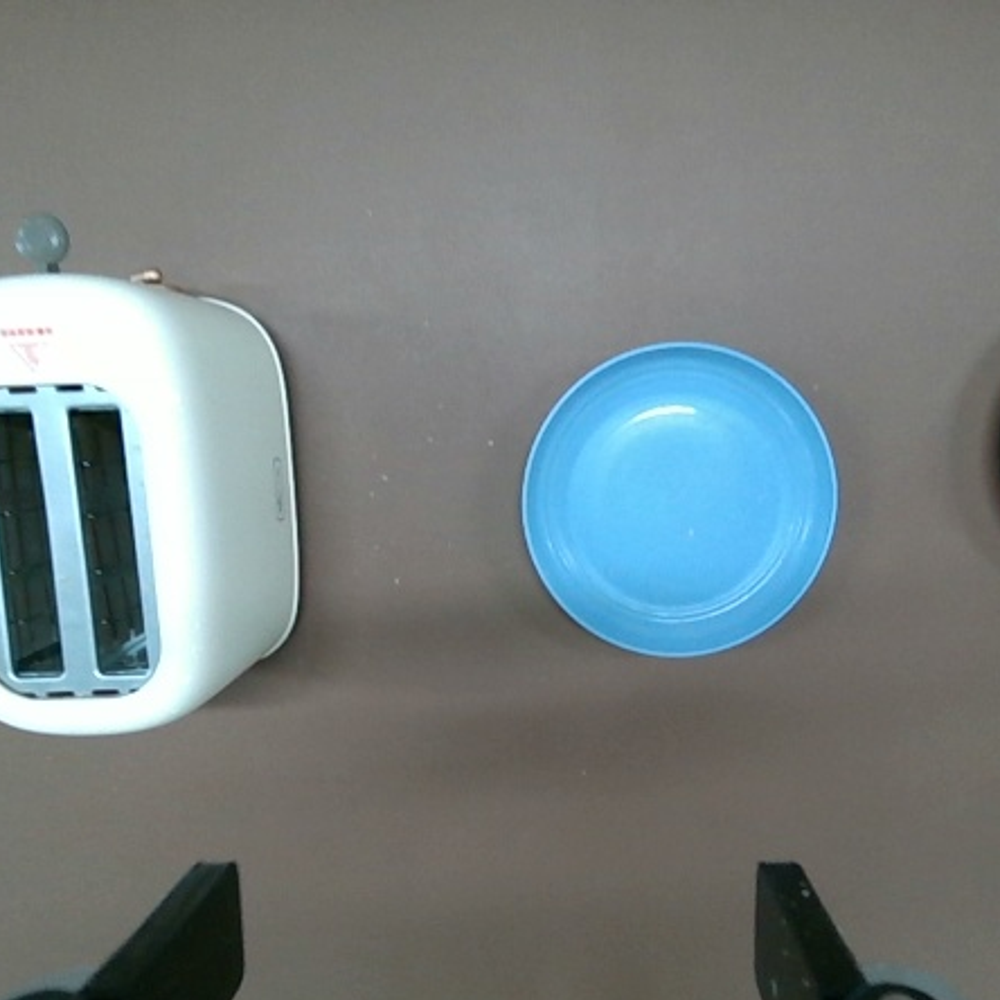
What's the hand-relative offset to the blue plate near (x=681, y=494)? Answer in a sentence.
The end effector reaches the blue plate near (x=681, y=494) with its fingertips after moving 0.090 meters right, 0.063 meters up and 0.410 meters forward.
